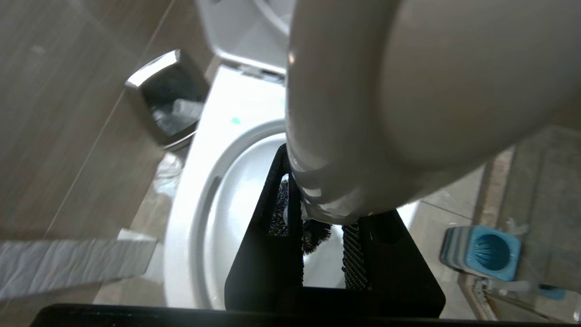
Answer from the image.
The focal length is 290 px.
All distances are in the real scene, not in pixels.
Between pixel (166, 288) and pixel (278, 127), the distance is 31.8 cm.
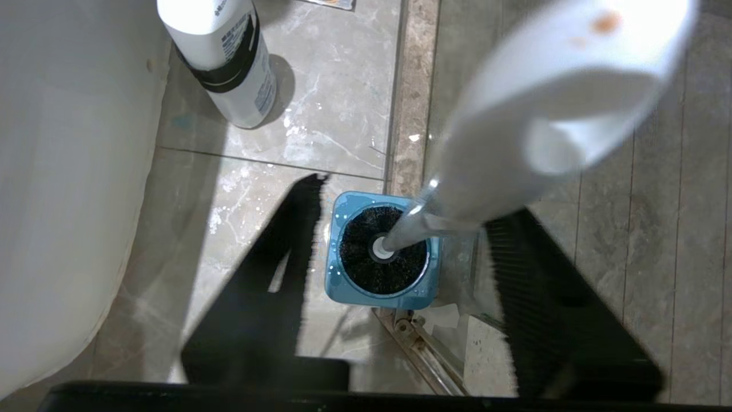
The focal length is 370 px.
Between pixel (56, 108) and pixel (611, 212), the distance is 66.0 cm.
